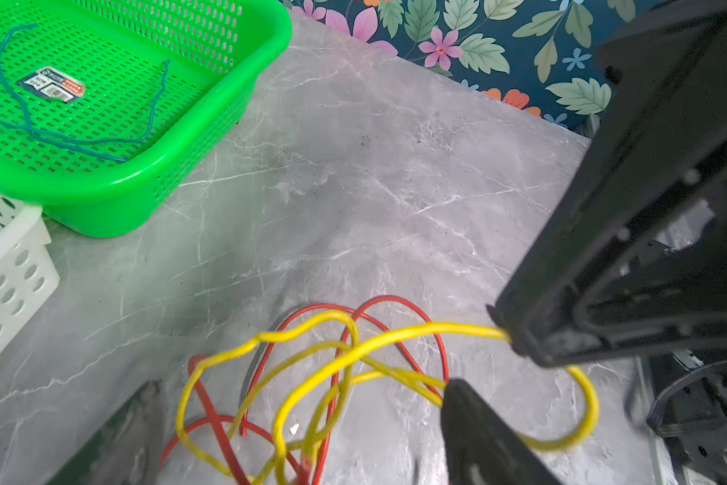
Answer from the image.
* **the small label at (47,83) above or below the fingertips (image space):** above
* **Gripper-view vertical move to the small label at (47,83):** up
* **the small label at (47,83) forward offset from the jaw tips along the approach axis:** 295 millimetres
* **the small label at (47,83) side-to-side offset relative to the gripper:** left 251 millimetres
